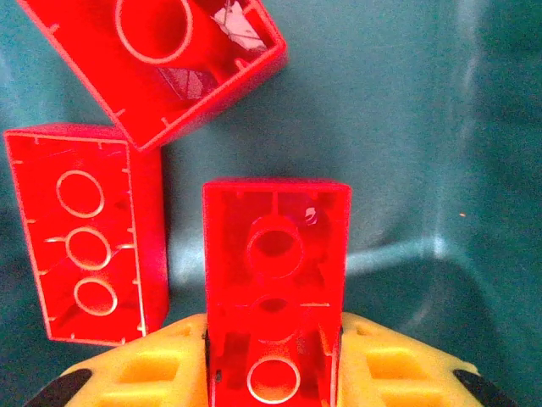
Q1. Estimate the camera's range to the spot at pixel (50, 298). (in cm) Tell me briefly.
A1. Somewhere near 10.0 centimeters.

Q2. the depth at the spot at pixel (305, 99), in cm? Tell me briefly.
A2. I'd estimate 9.4 centimeters.

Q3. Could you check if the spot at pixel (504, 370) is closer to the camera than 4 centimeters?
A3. No

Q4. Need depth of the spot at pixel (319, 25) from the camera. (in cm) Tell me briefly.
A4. About 8.8 centimeters from the camera.

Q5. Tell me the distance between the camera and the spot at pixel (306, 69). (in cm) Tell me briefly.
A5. Maybe 9.2 centimeters.

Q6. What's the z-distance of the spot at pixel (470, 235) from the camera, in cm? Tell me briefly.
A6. Looks like 9.8 centimeters.

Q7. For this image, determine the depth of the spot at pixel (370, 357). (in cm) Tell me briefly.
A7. The spot at pixel (370, 357) sits about 6.9 centimeters away.

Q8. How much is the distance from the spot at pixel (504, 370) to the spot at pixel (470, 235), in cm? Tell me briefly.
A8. Looks like 3.6 centimeters.

